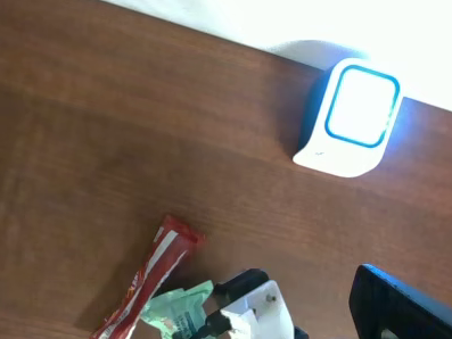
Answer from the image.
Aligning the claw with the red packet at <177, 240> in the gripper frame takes 6 millimetres right and 210 millimetres down.
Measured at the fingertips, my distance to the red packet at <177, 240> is 352 millimetres.
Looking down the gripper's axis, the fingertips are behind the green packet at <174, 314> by 205 millimetres.
